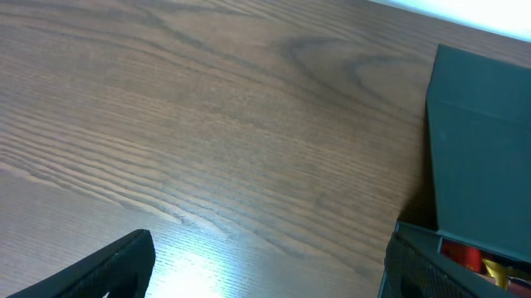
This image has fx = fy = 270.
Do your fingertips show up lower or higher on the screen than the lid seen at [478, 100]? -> Lower
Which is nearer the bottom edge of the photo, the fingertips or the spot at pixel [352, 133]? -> The fingertips
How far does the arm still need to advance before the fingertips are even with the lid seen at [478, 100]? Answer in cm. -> 27.1 cm
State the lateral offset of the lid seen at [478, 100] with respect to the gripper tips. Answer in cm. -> Right 27.6 cm
